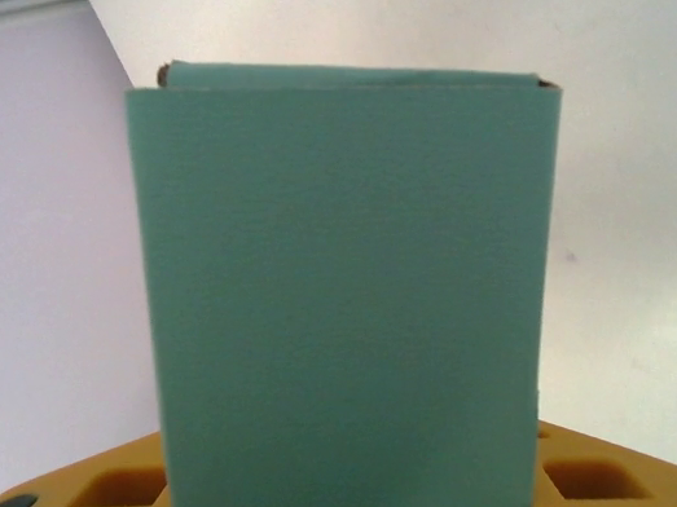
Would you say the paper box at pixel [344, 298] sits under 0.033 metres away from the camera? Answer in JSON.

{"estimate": false}

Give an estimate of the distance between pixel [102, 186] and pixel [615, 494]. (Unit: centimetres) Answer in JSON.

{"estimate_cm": 72.6}

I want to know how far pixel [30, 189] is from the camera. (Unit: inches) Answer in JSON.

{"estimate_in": 25.6}

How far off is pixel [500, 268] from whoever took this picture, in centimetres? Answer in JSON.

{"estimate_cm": 5.6}

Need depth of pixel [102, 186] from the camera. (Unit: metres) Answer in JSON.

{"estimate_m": 0.690}

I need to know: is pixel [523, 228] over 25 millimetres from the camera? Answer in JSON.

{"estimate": true}

